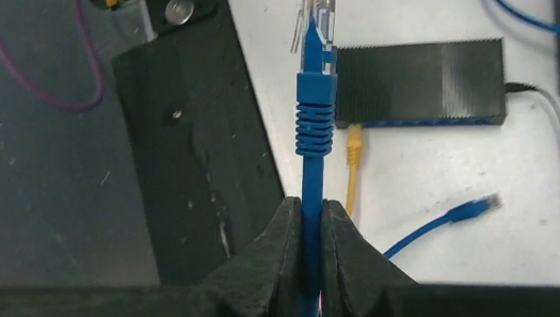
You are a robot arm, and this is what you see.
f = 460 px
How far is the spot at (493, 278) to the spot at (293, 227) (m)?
Around 0.295 m, point to point.
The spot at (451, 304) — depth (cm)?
Close to 3.2 cm.
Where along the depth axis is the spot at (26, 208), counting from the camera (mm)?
Roughly 494 mm.
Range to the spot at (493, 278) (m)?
Somewhere near 0.351 m.
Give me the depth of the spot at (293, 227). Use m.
The camera is 0.118 m from the spot at (293, 227).
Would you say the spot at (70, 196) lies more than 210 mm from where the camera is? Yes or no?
yes
